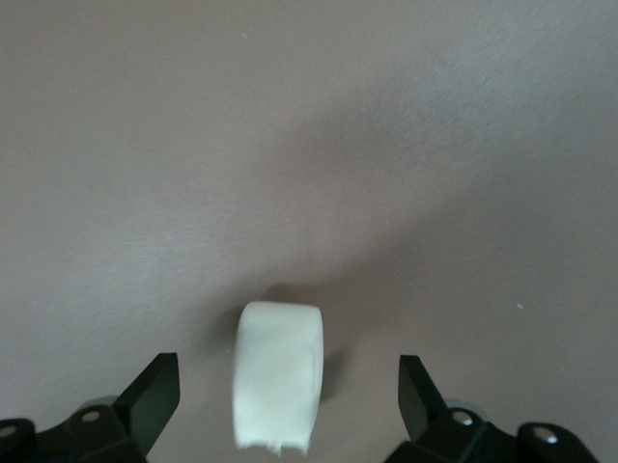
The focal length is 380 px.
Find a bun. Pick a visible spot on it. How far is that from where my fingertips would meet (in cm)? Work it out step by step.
Where the fingertips would meet: pixel (288, 376), depth ≈ 16.4 cm
Bun: pixel (278, 376), depth ≈ 15.3 cm
Ahead = object depth - fingertip depth = 15.3 - 16.4 = -1.1 cm
Right of the fingertips ≈ -0.3 cm
Down from the fingertips ≈ -0.4 cm
Distance = sqrt(ahead^2 + right^2 + down^2) = sqrt((-1.1)^2 + (-0.3)^2 + (-0.4)^2) = 1.2 cm
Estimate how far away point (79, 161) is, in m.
0.179
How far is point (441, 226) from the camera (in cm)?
18.5
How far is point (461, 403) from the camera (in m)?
0.191
